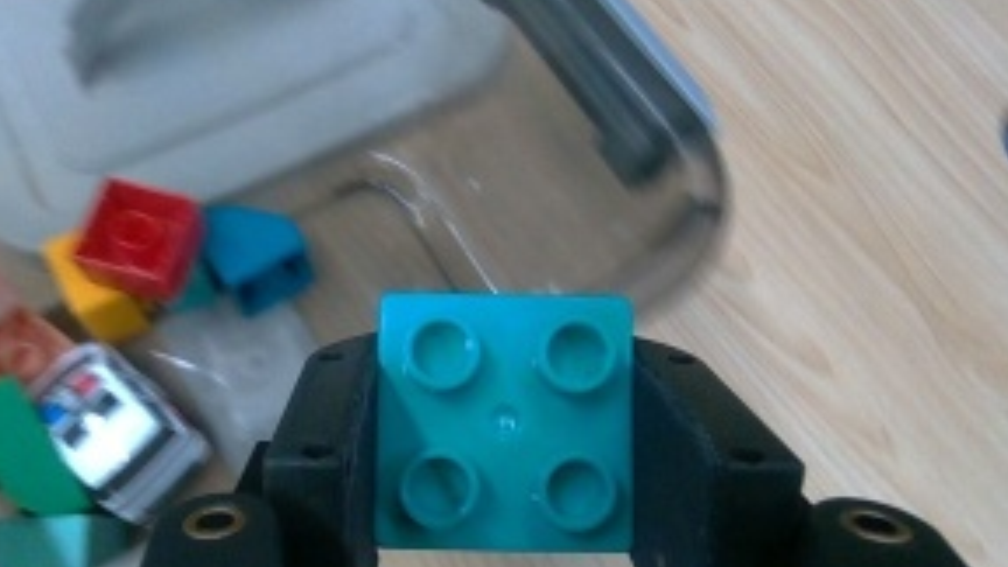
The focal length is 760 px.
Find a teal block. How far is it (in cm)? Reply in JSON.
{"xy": [502, 379], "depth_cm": 9.7}
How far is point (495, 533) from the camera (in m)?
0.096
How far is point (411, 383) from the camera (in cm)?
9.7
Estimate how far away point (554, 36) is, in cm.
20.8
